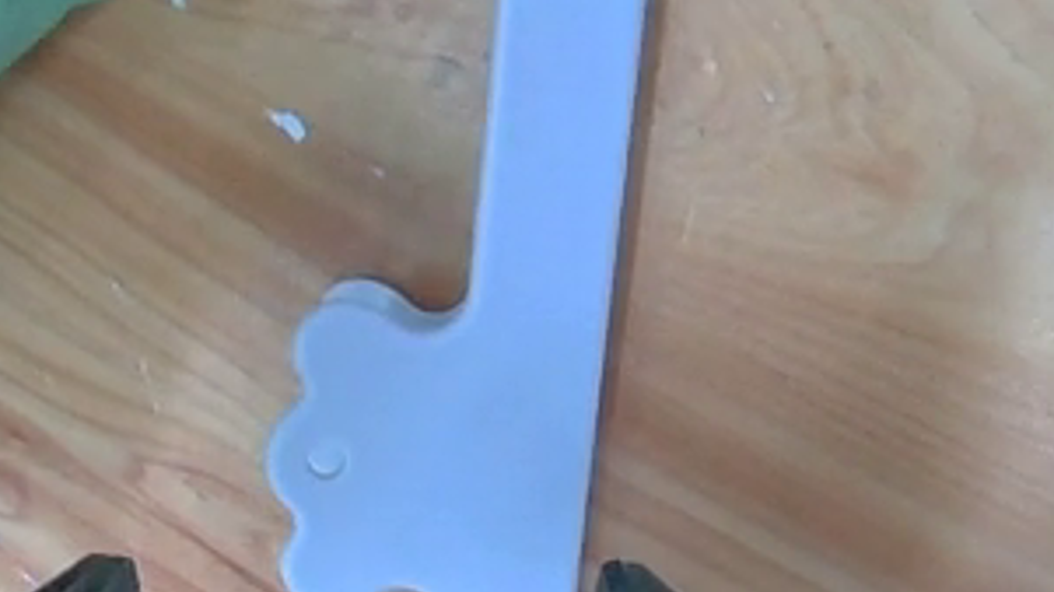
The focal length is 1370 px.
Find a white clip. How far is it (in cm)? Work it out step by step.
Position in the image: (435, 450)
Endpoints: (303, 394), (592, 429)
Apparent size = √((592 − 303)² + (429 − 394)²) = 291 px
True size ≈ 4.1 cm
Depth = focal length × true size / apparent size = 1370 × 4.1 / 291 = 19.3 cm
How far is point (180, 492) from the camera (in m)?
0.224
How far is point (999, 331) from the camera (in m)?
0.179
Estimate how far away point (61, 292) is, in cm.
22.3
